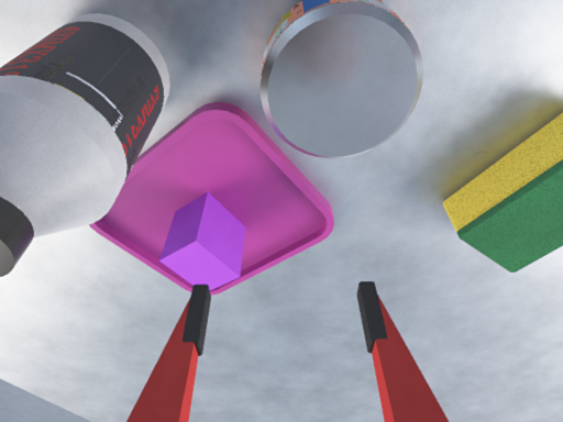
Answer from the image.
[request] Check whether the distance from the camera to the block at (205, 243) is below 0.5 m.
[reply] Yep.
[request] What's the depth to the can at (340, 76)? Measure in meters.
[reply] 0.190
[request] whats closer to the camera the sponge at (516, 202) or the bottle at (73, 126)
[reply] bottle
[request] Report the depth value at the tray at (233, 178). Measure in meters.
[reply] 0.273
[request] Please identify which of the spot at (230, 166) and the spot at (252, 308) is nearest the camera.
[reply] spot at (230, 166)
